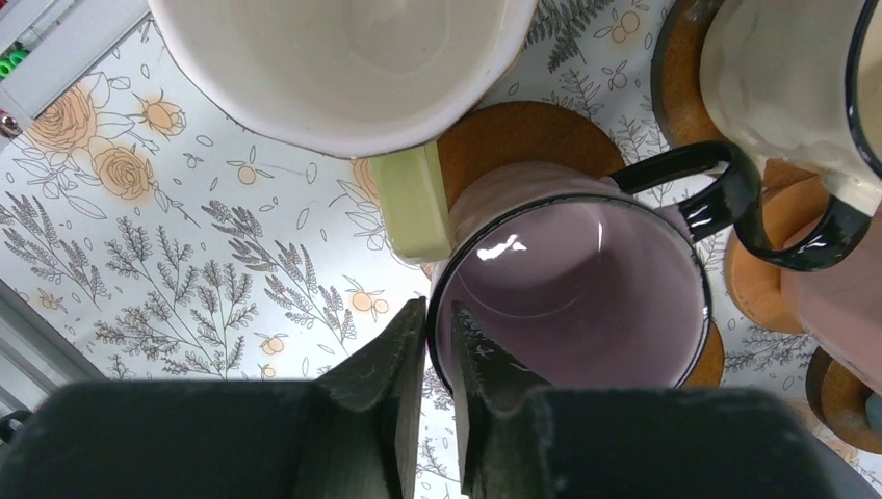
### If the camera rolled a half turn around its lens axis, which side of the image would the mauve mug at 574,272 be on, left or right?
left

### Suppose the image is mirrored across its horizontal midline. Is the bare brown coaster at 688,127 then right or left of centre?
right

